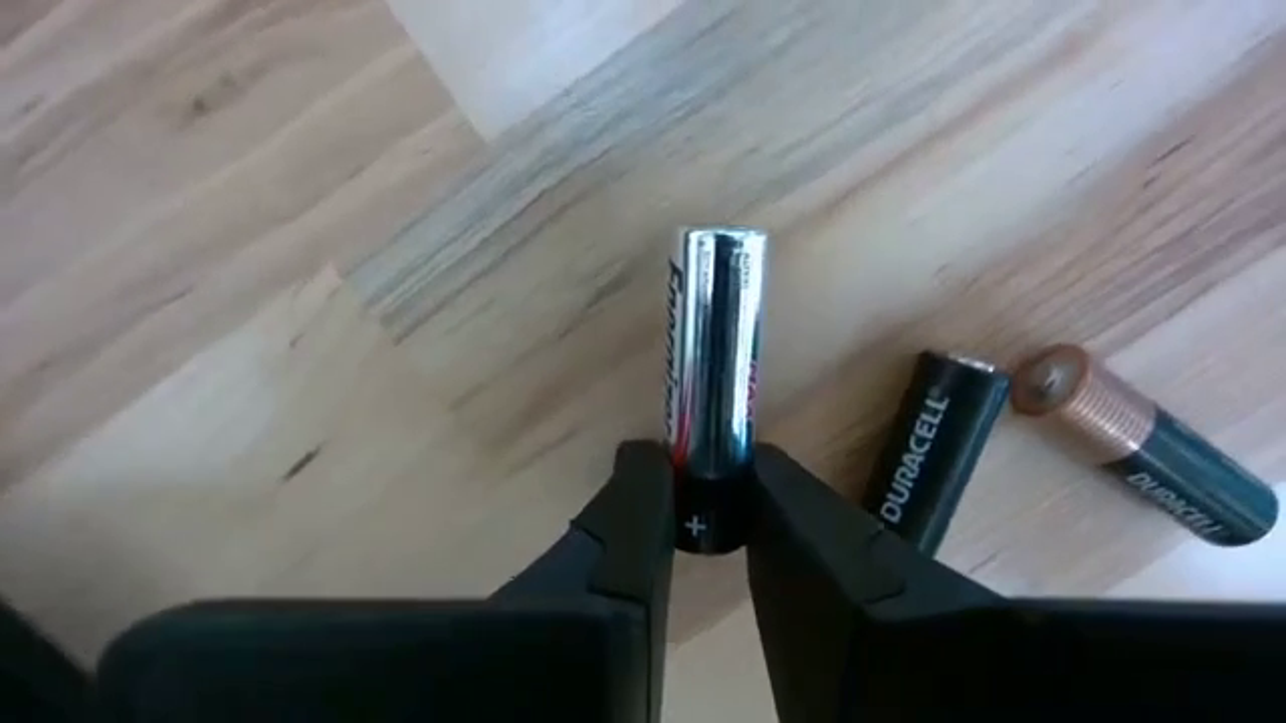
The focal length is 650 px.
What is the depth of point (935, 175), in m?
0.099
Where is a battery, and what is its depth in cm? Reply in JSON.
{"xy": [1140, 442], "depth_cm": 10.3}
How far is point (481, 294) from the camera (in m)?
0.097
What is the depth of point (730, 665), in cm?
12.2
